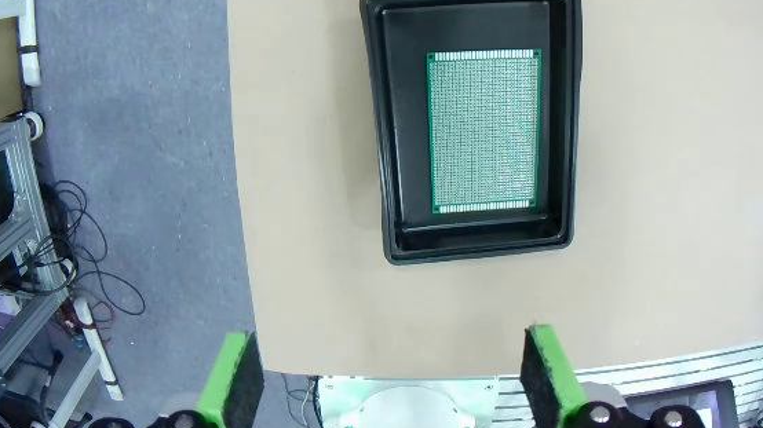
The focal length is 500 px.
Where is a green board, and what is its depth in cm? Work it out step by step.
Position in the image: (484, 94)
Edge pixels: (430, 132), (539, 129)
Span in pixels = √((539 - 430)² + (132 - 129)²) = 109 px
Actual span ≈ 8.0 cm
Distance from the camera = focal length × actual span / span in pixels = 500 × 8.0 / 109 = 36.7 cm
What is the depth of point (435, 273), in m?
0.397
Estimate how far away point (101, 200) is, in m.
1.356
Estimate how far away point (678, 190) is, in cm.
37.0
